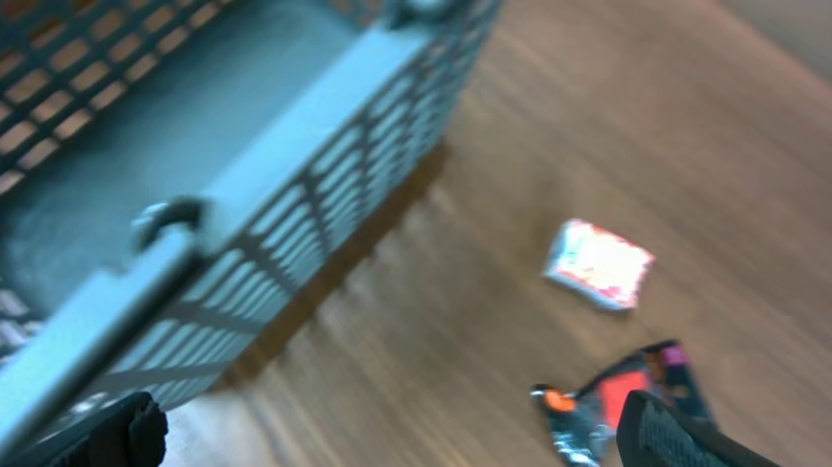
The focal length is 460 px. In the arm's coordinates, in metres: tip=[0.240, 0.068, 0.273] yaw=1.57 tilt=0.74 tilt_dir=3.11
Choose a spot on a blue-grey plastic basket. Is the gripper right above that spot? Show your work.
Blue-grey plastic basket: pixel (182, 136)
Going straight down, the gripper lands at: (379, 397)
Offset right in the image ~ -0.174 m
Offset up in the image ~ 0.214 m
Image right, in the arm's axes = (cos(yaw), sin(yaw)) = (cos(1.57), sin(1.57)) = (0.001, 1.000)
Image up, in the arm's axes = (-sin(yaw), cos(yaw)) = (-1.000, 0.001)
Move = offset right * image right + offset up * image up = -0.174 * (0.001, 1.000) + 0.214 * (-1.000, 0.001) = (-0.214, -0.174) m
Target = tip + move = (0.240, 0.068) + (-0.214, -0.174) = (0.026, -0.106) m
Distance to move = sqrt((-0.214)**2 + (-0.174)**2) = 0.276 m
Lined up (within 0.02 m)? 0.276 >= 0.02, so no
